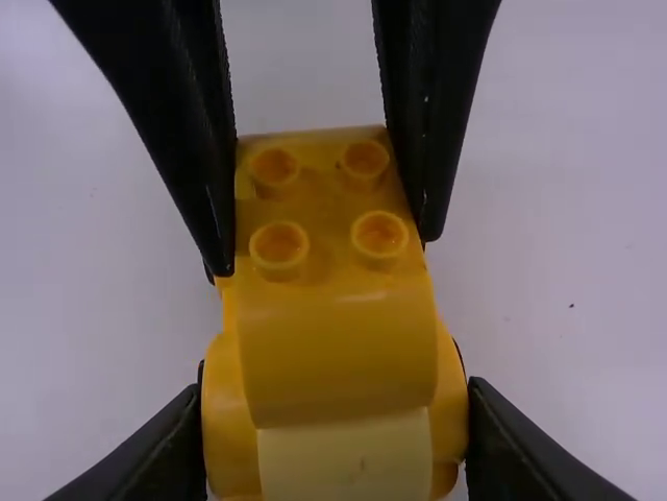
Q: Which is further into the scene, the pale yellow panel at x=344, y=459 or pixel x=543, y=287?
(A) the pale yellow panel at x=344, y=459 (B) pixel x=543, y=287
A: (B)
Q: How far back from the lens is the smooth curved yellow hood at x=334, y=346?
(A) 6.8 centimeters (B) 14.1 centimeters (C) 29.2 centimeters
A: (A)
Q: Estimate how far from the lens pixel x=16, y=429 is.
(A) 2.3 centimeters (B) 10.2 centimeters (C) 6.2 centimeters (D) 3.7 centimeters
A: (B)
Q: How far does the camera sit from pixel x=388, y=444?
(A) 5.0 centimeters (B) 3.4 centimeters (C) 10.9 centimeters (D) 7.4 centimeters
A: (D)
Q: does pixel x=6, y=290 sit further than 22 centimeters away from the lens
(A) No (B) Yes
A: (A)
